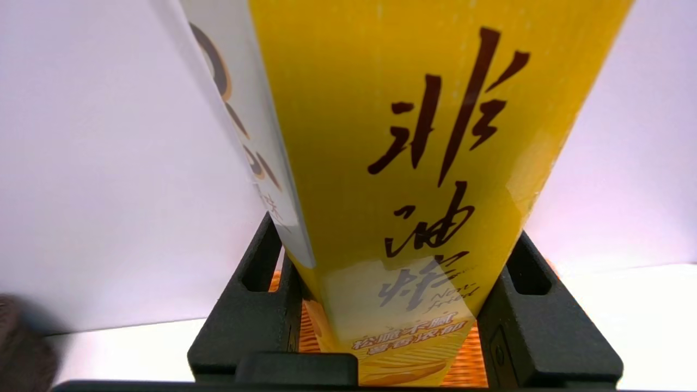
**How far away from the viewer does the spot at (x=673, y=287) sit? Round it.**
Roughly 35 centimeters from the viewpoint.

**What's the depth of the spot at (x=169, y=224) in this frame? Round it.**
It's 29 centimeters away.

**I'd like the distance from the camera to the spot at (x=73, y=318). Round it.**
42 centimeters.

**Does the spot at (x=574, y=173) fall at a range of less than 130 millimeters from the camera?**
Nope

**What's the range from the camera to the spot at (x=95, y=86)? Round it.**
The camera is 21 centimeters from the spot at (x=95, y=86).

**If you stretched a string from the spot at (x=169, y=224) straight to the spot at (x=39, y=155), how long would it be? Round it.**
About 10 centimeters apart.

